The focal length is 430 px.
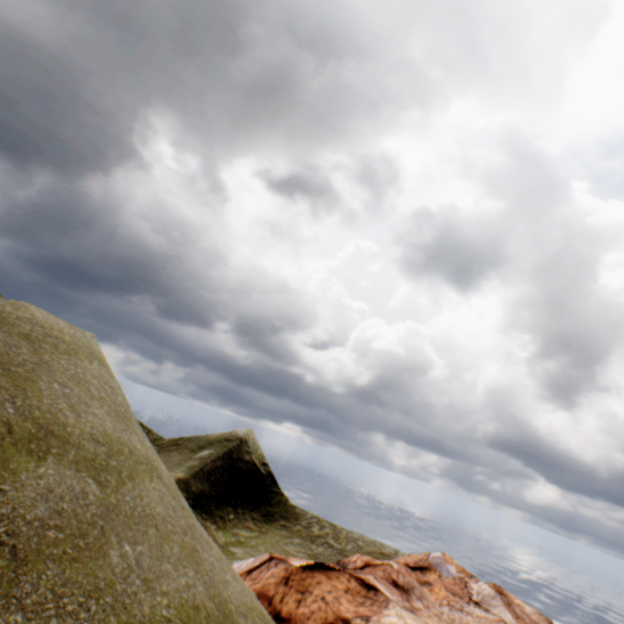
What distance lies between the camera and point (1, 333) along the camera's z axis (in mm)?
9168

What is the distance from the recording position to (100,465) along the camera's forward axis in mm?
8473

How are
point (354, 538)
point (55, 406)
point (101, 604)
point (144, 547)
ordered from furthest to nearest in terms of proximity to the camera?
1. point (354, 538)
2. point (55, 406)
3. point (144, 547)
4. point (101, 604)

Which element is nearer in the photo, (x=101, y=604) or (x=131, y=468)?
(x=101, y=604)

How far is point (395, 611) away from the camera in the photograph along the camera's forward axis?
12.8 metres

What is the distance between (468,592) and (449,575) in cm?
168

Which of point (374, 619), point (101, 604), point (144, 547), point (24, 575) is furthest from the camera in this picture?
point (374, 619)

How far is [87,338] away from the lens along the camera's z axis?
12417 millimetres

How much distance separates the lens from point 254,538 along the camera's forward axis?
25.1 metres

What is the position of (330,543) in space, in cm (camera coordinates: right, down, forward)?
(130, 1311, 2573)

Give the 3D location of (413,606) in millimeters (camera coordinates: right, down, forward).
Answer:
(3535, 9807, 15010)

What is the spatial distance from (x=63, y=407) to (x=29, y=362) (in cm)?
117

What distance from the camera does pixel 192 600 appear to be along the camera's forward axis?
8.28m

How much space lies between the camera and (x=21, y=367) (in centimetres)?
868

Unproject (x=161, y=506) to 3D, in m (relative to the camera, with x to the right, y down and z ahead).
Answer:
(-3.01, 3.93, 9.54)

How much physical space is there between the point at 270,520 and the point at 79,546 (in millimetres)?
21864

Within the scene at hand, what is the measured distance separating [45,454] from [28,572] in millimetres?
1920

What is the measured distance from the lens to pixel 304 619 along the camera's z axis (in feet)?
41.4

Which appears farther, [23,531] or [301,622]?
[301,622]

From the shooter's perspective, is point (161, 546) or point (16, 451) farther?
point (161, 546)

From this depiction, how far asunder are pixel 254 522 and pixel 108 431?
19182 mm

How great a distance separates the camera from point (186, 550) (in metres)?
9.31

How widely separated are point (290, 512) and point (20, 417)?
23.1 meters
